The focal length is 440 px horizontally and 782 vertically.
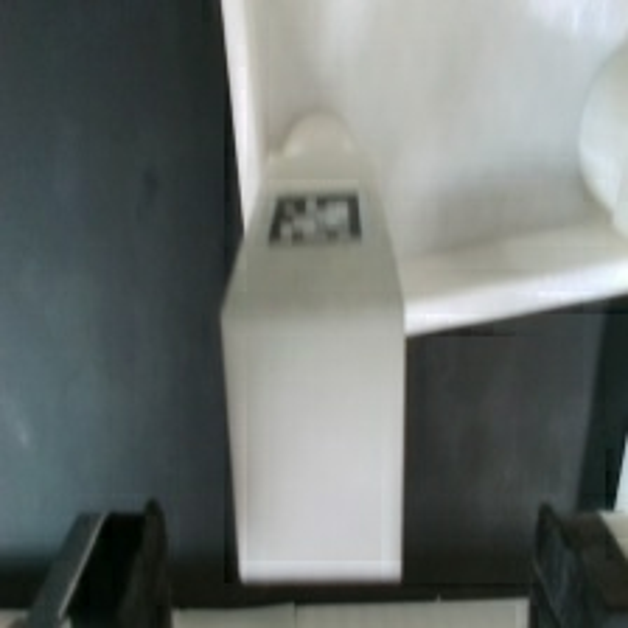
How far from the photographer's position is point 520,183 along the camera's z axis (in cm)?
17.2

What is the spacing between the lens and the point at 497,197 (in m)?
0.172

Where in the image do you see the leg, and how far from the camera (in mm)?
(315, 393), 76 mm

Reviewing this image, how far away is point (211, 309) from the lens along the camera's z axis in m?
0.179

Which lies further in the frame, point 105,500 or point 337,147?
point 105,500

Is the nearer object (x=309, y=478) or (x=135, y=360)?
(x=309, y=478)

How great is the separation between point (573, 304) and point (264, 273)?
0.154 metres

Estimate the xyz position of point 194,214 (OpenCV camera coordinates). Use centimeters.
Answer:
(-4.8, -2.1, 17.1)

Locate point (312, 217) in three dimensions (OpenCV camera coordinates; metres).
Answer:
(-0.001, -0.012, 0.103)

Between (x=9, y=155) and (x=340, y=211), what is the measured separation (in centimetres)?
13.4

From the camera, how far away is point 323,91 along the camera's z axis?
0.161 m

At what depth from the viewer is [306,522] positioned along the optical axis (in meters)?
0.081

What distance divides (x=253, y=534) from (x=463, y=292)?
12.5 centimetres

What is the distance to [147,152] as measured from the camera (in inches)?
6.50

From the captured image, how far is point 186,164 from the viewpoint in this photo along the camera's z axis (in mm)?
167

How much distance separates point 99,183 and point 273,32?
0.239 ft

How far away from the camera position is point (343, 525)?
0.266 ft

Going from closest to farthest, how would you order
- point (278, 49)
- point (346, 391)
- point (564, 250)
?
point (346, 391) < point (278, 49) < point (564, 250)
